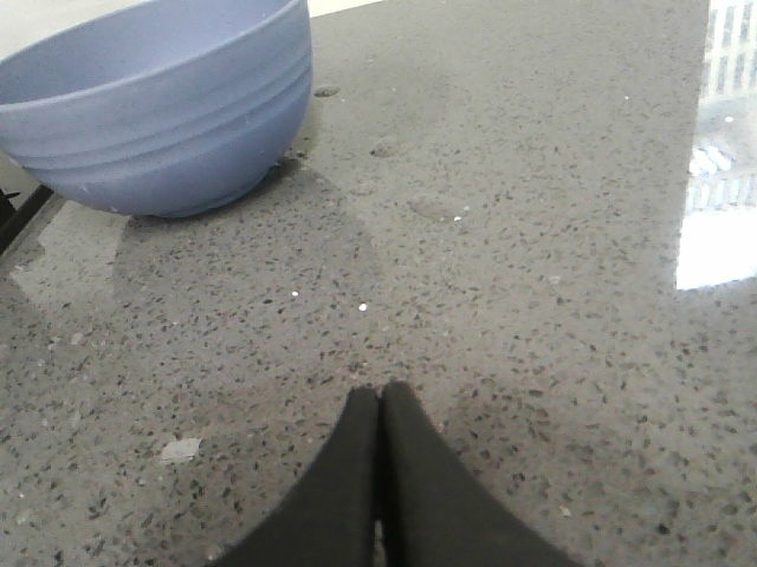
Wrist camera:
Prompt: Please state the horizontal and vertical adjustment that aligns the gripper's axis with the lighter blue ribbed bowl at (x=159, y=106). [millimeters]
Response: Left: 76 millimeters and up: 54 millimeters

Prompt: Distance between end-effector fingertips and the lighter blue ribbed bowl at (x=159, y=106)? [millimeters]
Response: About 144 millimeters

